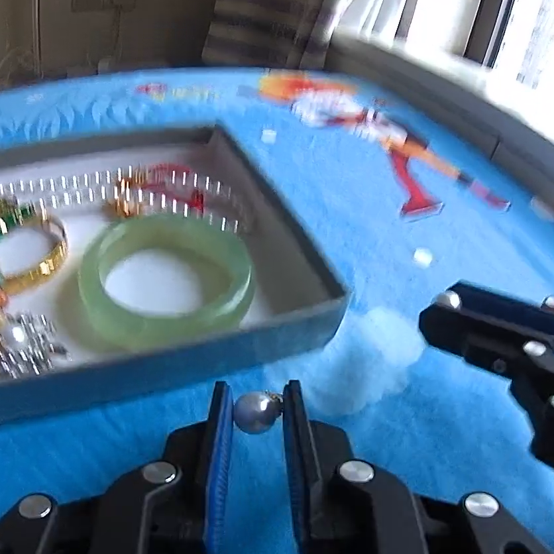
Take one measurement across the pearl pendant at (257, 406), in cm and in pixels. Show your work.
Physical size ≈ 1.3 cm
Endpoints: (257, 391), (257, 434)
Size in the image = 434 − 391 = 43 px
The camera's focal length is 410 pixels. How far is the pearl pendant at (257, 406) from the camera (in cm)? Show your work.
Distance = focal length × physical size ÷ size in the image = 410 × 1.3 ÷ 43 = 12.4 cm
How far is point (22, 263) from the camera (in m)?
0.18
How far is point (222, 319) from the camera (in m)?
0.16
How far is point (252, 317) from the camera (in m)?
0.18
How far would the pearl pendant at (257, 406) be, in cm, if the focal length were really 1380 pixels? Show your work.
Distance = focal length × physical size ÷ size in the image = 1380 × 1.3 ÷ 43 = 41.7 cm
